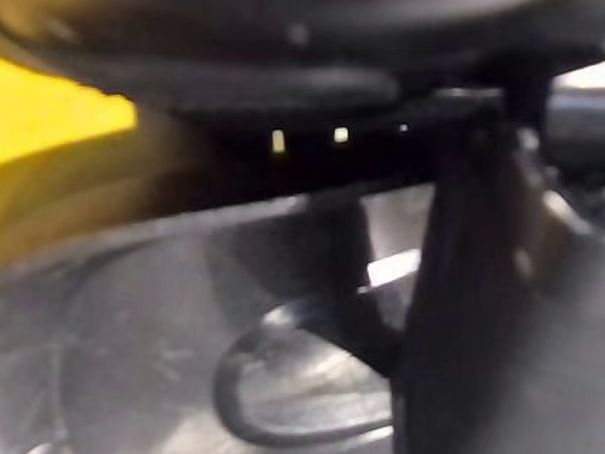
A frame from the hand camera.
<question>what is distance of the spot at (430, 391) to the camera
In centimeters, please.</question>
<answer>6.8</answer>
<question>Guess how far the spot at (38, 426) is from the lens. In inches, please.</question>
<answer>3.9</answer>
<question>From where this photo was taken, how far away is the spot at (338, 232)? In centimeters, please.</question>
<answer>9.9</answer>
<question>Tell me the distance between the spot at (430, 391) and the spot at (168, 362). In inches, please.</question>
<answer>2.6</answer>
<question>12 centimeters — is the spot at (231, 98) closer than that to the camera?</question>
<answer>Yes</answer>
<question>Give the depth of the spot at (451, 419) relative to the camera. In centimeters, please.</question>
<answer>6.5</answer>
